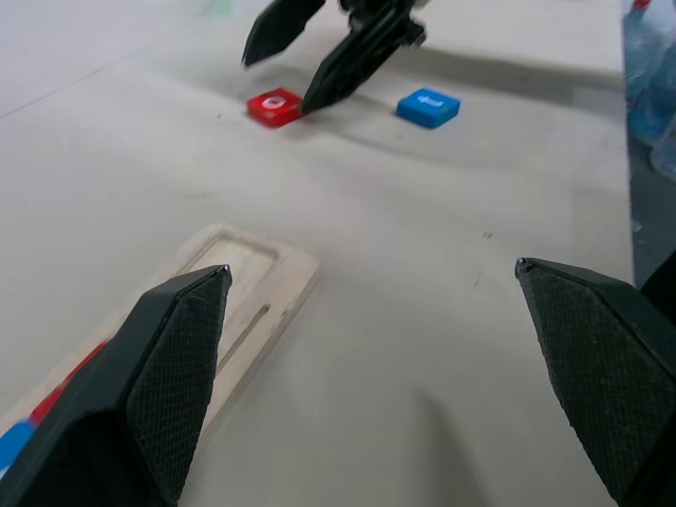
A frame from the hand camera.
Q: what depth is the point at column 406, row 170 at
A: Around 232mm
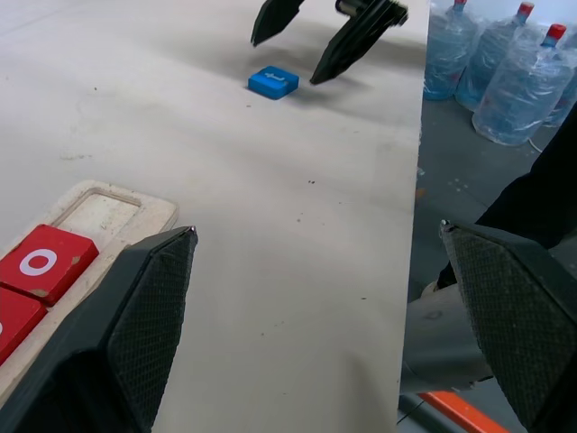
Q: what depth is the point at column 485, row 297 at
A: Around 81mm
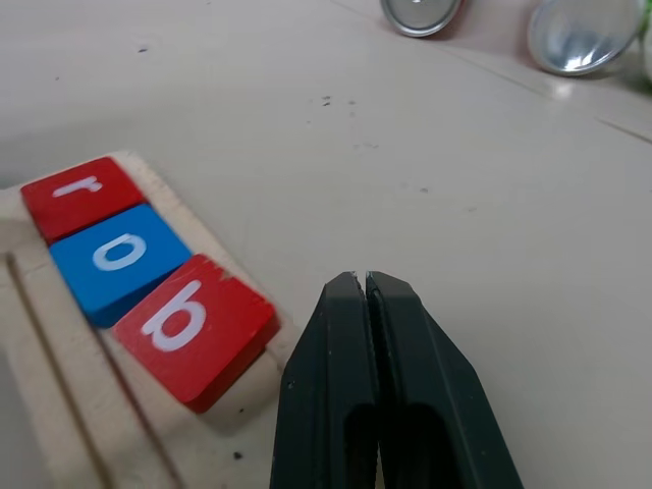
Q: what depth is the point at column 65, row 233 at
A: Around 124mm
